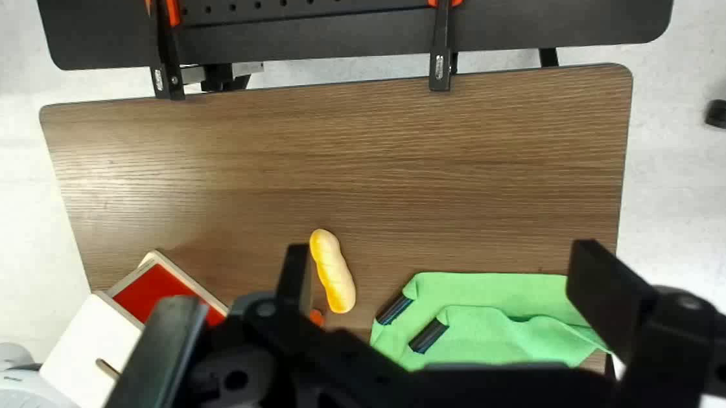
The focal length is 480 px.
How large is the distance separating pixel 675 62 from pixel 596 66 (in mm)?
824

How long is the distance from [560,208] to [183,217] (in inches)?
16.65

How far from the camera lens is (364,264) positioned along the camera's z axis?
0.534 metres

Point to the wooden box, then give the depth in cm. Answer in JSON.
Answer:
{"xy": [88, 352], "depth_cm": 50.6}

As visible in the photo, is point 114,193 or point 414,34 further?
point 114,193

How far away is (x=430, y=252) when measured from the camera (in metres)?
0.511

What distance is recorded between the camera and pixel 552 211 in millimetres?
465

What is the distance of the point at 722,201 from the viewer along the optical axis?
3.672 ft

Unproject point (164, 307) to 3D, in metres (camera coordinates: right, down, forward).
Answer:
(-0.046, 0.024, 0.111)

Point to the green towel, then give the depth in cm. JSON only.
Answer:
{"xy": [498, 338], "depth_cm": 51.6}

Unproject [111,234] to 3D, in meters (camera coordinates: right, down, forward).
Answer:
(-0.323, 0.039, 0.612)

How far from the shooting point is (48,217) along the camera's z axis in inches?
64.68

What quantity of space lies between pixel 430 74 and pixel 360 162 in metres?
0.115

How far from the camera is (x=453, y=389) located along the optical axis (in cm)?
8.2

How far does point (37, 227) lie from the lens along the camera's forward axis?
166.6 cm

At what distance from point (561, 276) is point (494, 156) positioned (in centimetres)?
14.2

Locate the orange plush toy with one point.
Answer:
(316,317)

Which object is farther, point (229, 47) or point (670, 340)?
point (229, 47)

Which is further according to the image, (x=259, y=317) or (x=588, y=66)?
(x=588, y=66)

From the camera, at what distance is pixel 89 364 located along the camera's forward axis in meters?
0.511
